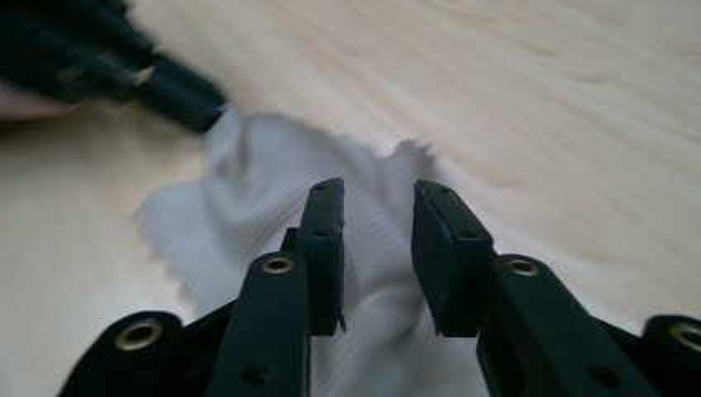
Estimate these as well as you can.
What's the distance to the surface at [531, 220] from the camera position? About 7.2 inches.
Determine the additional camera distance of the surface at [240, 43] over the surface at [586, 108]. by 2.1 inches
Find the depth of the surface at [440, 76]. It's about 9.5 inches away.
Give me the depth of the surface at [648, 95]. Its depth is about 8.8 inches.
